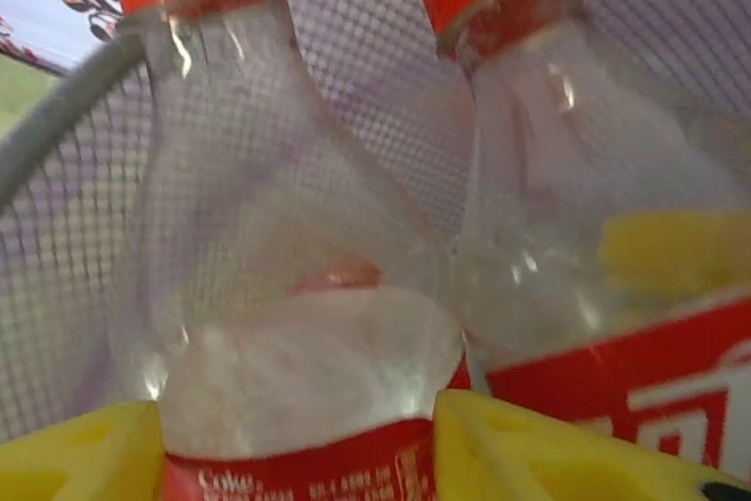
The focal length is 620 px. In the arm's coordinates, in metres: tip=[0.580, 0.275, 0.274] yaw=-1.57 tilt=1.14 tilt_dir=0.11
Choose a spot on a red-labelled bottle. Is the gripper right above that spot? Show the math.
Red-labelled bottle: pixel (306, 437)
Going straight down, the gripper lands at: (296, 426)
Gap right in the image ~ 0.002 m
Gap up in the image ~ -0.005 m
Image right, in the arm's axes = (cos(yaw), sin(yaw)) = (cos(-1.57), sin(-1.57)) = (0.001, -1.000)
Image up, in the arm's axes = (-sin(yaw), cos(yaw)) = (1.000, 0.001)
Move = gap right * image right + gap up * image up = 0.002 * (0.001, -1.000) + (-0.005) * (1.000, 0.001) = (-0.005, -0.002) m
Goal = tip + move = (0.580, 0.275) + (-0.005, -0.002) = (0.575, 0.273) m
Length of the move = sqrt((-0.005)**2 + (-0.002)**2) = 0.005 m
Lined up (within 0.02 m)? 0.005 < 0.02, so yes
